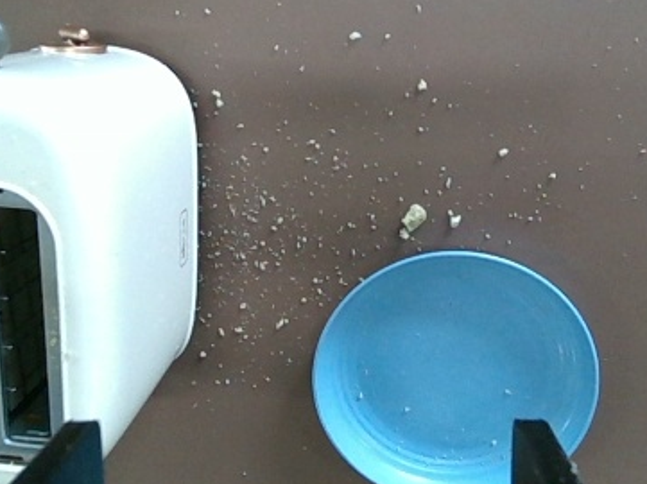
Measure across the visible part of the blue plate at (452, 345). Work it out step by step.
Physical size: about 19.5 cm
Opposite edges: (342, 453), (565, 299)
Apparent size = sqrt((565 - 342)^2 + (453 - 299)^2) = 271 px
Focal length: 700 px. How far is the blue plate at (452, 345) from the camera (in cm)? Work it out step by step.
Distance from the camera = focal length * physical size / apparent size = 700 * 19.5 / 271 = 50.4 cm
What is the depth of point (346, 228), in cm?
48.5
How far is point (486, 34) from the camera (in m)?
0.447
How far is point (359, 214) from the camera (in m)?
0.482
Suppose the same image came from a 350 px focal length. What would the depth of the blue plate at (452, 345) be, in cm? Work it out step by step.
Distance from the camera = focal length * physical size / apparent size = 350 * 19.5 / 271 = 25.2 cm
